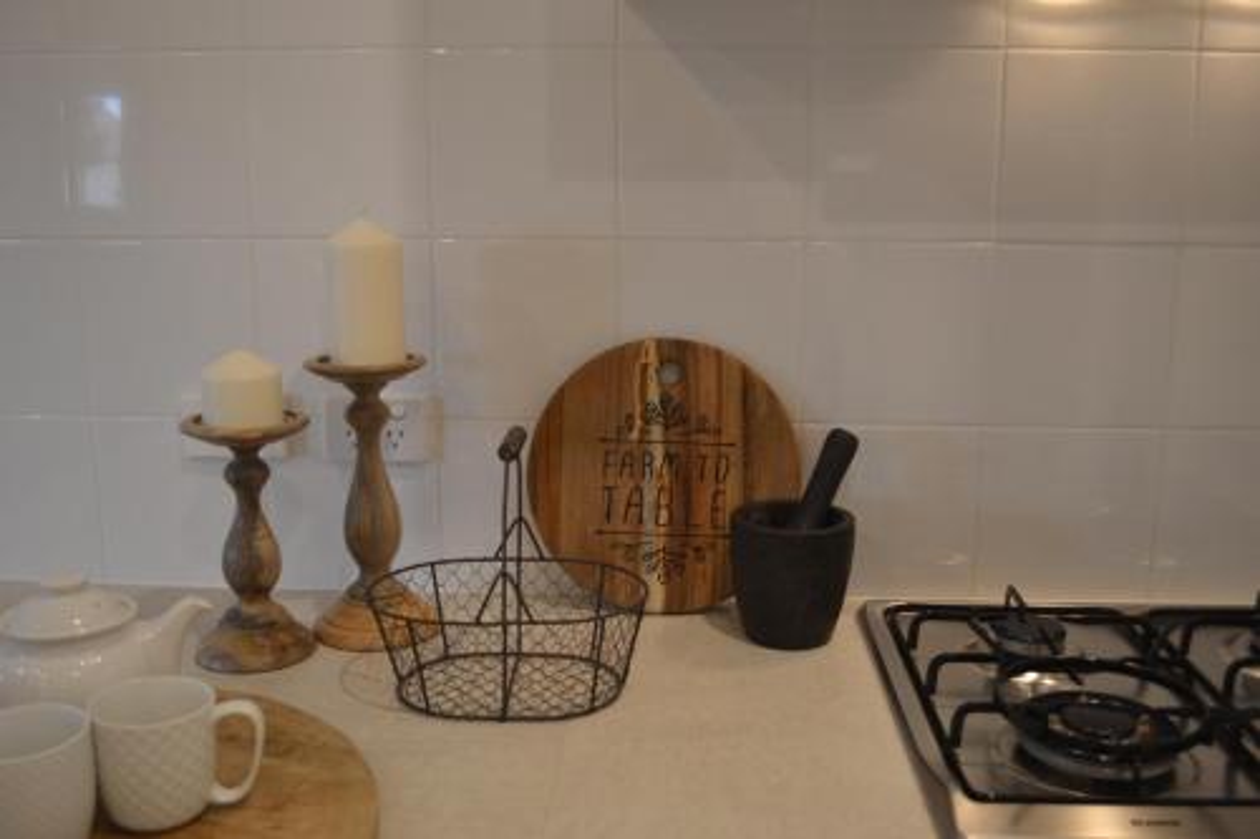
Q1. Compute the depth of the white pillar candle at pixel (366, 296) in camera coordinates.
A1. 1.749 meters

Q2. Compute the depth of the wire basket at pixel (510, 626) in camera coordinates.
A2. 1.864 meters

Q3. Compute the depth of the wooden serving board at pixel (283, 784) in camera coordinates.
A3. 1.525 meters

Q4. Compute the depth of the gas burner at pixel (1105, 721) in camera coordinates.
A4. 1.558 meters

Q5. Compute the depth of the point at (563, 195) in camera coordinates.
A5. 1.875 meters

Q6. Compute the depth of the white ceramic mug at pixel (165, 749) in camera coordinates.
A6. 1.444 meters

